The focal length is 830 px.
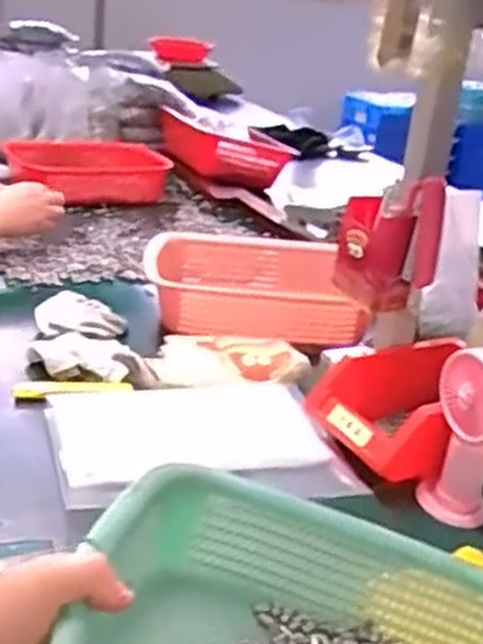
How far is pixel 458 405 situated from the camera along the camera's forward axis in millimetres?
692

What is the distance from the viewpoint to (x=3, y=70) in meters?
1.750

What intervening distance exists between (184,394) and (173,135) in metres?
1.173

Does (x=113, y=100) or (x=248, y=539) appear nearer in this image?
(x=248, y=539)

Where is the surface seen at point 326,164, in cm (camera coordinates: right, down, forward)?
(23.0, -42.8, 225.0)

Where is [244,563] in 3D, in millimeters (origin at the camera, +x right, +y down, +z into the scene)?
(2, 155, 543)

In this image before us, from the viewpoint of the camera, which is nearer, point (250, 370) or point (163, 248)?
point (250, 370)

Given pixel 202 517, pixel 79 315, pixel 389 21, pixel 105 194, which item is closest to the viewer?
pixel 202 517

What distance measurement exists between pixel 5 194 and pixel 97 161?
40.9cm

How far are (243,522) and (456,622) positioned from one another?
0.152m

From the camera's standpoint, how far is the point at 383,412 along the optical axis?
33.09 inches

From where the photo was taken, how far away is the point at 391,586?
54.8 centimetres

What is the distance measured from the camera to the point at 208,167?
169.2 centimetres

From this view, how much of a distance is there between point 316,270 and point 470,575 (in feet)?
2.253

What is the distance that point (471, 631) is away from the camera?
1.782 ft

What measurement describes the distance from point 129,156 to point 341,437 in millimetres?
949

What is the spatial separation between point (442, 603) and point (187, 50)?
245.4 centimetres

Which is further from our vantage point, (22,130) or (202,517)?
(22,130)

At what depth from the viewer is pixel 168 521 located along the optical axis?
517 millimetres

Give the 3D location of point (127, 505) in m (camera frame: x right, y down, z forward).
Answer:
(-0.065, 0.105, 0.485)

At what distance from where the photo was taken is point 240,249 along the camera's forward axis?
1159 millimetres

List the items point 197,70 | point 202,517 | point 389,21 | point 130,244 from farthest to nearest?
point 197,70
point 130,244
point 389,21
point 202,517

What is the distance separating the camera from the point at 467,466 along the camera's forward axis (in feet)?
2.362
